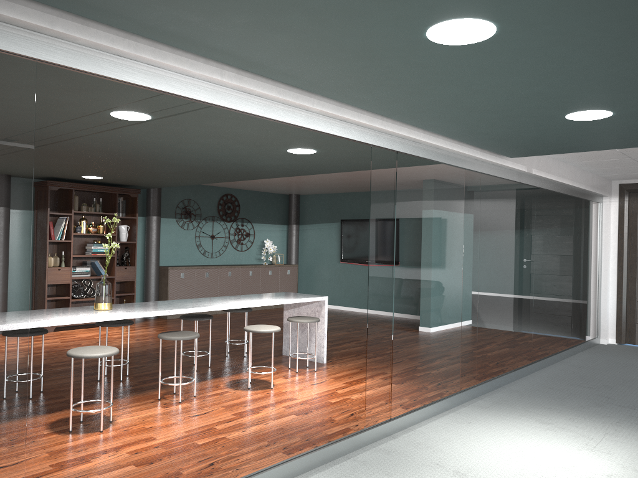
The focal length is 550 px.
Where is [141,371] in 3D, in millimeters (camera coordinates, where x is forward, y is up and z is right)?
(5228, -1253, -1683)

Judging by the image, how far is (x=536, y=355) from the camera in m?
5.67

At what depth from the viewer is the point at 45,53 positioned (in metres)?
1.95

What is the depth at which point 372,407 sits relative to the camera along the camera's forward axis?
3528mm

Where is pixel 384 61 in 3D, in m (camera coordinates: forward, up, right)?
(2.34, 0.75, 0.28)

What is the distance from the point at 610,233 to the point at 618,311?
105 cm

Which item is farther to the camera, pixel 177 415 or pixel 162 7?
pixel 177 415

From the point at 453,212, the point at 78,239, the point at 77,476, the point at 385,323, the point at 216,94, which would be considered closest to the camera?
the point at 216,94

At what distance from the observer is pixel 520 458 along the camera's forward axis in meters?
3.29

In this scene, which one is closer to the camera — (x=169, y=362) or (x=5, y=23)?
(x=5, y=23)

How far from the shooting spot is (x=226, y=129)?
151 inches

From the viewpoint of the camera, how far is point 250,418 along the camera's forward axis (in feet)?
12.8

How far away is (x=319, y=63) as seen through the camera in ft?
7.86

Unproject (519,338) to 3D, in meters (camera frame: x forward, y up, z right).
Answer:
(5.31, -0.96, 1.93)

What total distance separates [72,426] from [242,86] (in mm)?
2574

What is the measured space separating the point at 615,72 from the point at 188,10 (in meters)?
1.82

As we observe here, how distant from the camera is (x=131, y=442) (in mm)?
3392

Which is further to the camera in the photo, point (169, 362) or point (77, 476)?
point (169, 362)

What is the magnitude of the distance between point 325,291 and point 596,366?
5.59 meters

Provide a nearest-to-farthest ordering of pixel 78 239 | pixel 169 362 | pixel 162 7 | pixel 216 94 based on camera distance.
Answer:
1. pixel 162 7
2. pixel 216 94
3. pixel 169 362
4. pixel 78 239

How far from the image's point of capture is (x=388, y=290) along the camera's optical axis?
12.0 feet

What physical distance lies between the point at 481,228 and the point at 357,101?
6.95 ft

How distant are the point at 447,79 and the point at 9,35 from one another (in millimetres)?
1794
